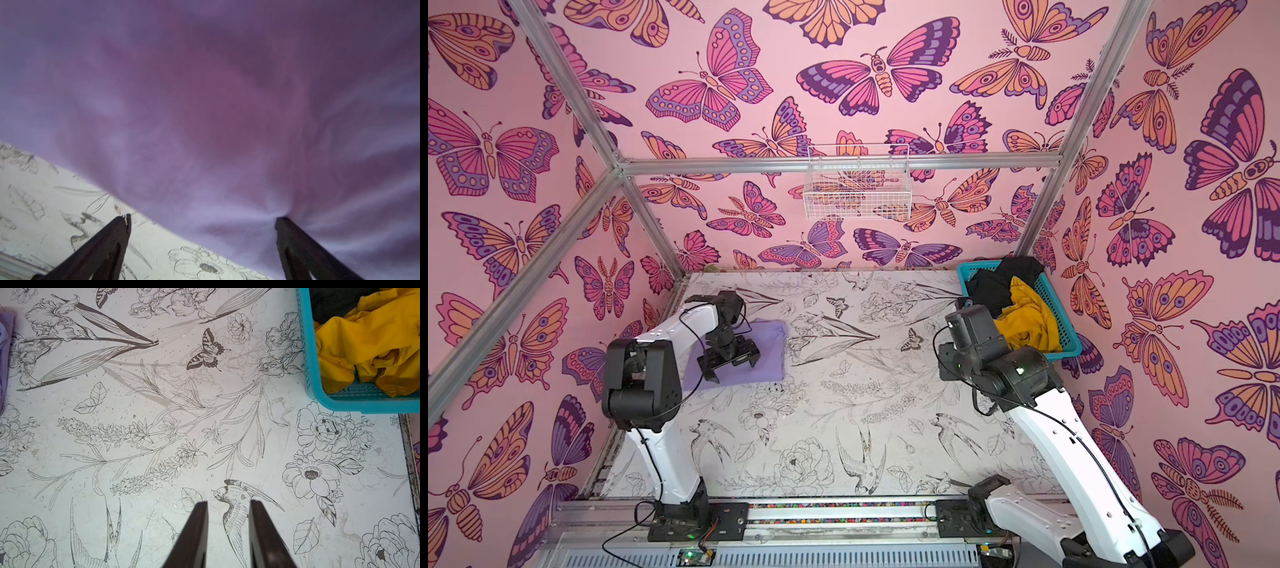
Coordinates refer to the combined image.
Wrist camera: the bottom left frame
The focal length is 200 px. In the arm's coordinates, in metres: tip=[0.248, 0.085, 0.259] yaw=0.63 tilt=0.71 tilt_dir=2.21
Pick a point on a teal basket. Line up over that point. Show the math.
Teal basket: at (406, 404)
Spot straight below the gripper: (229, 471)
Offset right in the picture ≈ 0.234 m
Offset up in the picture ≈ 0.088 m
Picture right, in the arm's axes = (cos(yaw), sin(yaw)) = (cos(0.63), sin(0.63)) = (0.808, 0.589)
Picture up, in the arm's axes = (-sin(yaw), cos(yaw)) = (-0.589, 0.808)
Move = offset right * picture right + offset up * picture up = 0.234 * (0.808, 0.589) + 0.088 * (-0.589, 0.808) = (0.137, 0.209) m
Goal = tip + move = (0.248, 0.085) + (0.137, 0.209) = (0.385, 0.294) m
Length of the move = sqrt(0.137^2 + 0.209^2) = 0.250 m
Already lined up (within 0.02 m)? 0.250 >= 0.02, so no
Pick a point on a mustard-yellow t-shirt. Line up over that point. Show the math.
Mustard-yellow t-shirt: at (381, 330)
Spot straight below the gripper: (229, 471)
Offset right in the picture ≈ 0.212 m
Offset up in the picture ≈ 0.185 m
Picture right, in the arm's axes = (cos(yaw), sin(yaw)) = (cos(0.63), sin(0.63)) = (0.808, 0.589)
Picture up, in the arm's axes = (-sin(yaw), cos(yaw)) = (-0.589, 0.808)
Move = offset right * picture right + offset up * picture up = 0.212 * (0.808, 0.589) + 0.185 * (-0.589, 0.808) = (0.062, 0.274) m
Goal = tip + move = (0.248, 0.085) + (0.062, 0.274) = (0.310, 0.359) m
Length of the move = sqrt(0.062^2 + 0.274^2) = 0.281 m
Already lined up (within 0.02 m)? 0.281 >= 0.02, so no
